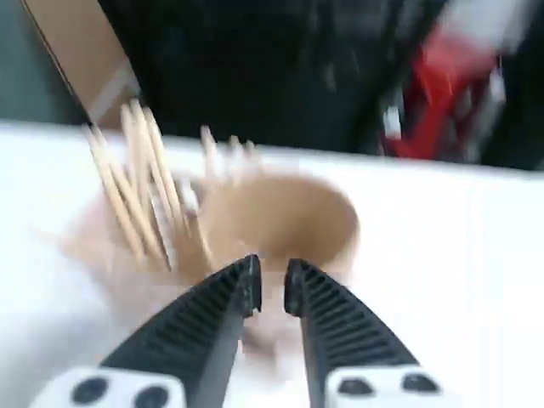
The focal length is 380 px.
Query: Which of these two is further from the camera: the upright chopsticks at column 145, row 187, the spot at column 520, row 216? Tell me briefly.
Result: The spot at column 520, row 216 is further.
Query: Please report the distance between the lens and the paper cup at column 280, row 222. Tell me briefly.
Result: 9 inches or so.
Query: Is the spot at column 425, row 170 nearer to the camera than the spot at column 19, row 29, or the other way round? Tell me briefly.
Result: Looks like the spot at column 425, row 170.
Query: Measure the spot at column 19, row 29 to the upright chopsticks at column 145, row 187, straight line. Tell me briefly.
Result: About 43 inches apart.
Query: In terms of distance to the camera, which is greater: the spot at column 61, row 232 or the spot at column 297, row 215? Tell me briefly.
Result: My answer is the spot at column 61, row 232.
